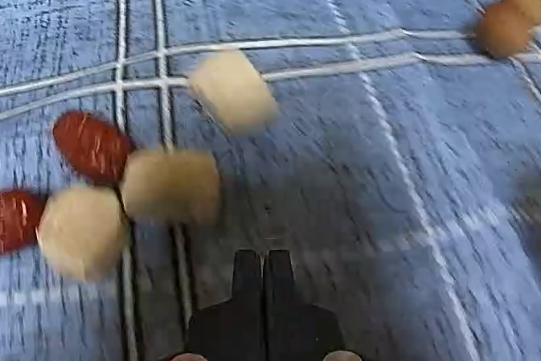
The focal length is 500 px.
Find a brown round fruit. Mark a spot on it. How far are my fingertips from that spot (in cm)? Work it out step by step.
Where the fingertips would meet: at (247, 269), depth ≈ 13.1 cm
Brown round fruit: at (95, 148), depth ≈ 14.3 cm
Forward = object depth − fingertip depth = 14.3 − 13.1 = 1.2 cm
Right of the fingertips ≈ -4.5 cm
Down from the fingertips ≈ -3.3 cm
Total distance = √(forward² + right² + down²) = √(1.2² + (-4.5)² + (-3.3)²) = 5.7 cm
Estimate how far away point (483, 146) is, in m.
0.155
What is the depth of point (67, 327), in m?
0.120
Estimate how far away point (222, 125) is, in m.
0.150
